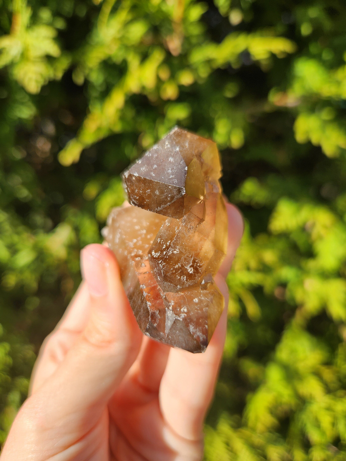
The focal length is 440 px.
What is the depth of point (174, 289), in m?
0.13
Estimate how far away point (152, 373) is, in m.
0.19
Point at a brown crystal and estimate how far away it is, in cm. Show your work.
Position in the image: (173, 240)
Edges: (173, 129), (173, 345)
Apparent size = 345 - 129 = 216 px
True size ≈ 6.6 cm
Depth = focal length · true size / apparent size = 440 · 6.6 / 216 = 13.4 cm
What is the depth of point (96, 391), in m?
0.15
